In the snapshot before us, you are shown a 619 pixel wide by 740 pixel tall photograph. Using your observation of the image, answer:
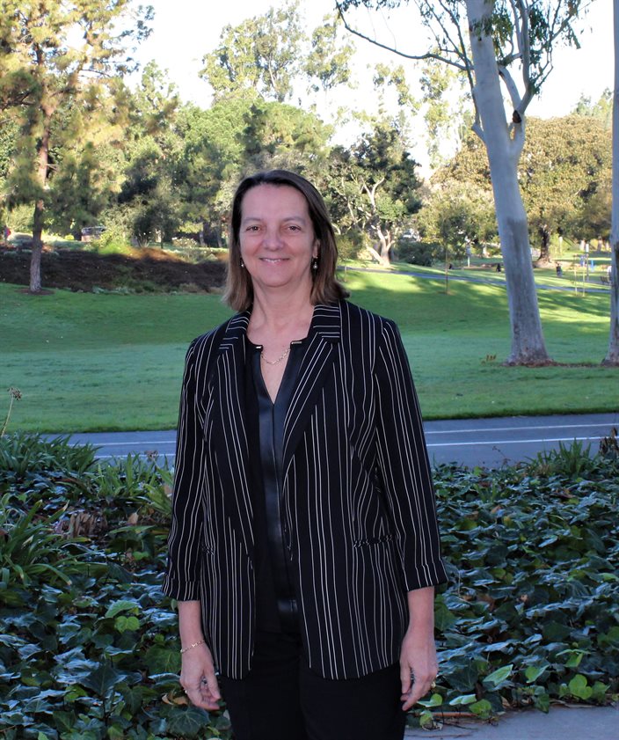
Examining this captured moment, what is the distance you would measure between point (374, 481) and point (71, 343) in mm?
32324

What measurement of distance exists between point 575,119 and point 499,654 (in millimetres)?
68088

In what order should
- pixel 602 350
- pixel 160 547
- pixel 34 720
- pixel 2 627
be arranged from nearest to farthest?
1. pixel 34 720
2. pixel 2 627
3. pixel 160 547
4. pixel 602 350

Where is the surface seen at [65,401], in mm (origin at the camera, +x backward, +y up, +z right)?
(-17828, -570, -4396)

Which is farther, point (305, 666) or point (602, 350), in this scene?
point (602, 350)

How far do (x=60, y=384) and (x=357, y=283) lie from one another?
31.3 metres

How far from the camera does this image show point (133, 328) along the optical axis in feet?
123

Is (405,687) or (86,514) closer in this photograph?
(405,687)

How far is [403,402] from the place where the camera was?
7.63 feet

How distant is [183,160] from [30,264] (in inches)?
612

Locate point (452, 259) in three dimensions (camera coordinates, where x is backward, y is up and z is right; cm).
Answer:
(-5819, 651, 840)

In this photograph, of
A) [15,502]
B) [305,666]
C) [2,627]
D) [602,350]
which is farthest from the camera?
[602,350]

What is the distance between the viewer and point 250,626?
228cm

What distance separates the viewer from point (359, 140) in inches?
2431

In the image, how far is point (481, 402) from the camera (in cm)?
1605

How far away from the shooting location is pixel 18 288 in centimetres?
4312

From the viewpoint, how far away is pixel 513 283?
22141mm

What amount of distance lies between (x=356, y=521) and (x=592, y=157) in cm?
6792

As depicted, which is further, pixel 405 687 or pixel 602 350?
pixel 602 350

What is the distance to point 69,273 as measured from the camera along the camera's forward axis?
1821 inches

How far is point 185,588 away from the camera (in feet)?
8.05

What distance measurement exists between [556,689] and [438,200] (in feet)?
189

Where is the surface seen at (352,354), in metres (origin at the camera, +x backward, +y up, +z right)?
(-2.34, 0.04, 0.10)
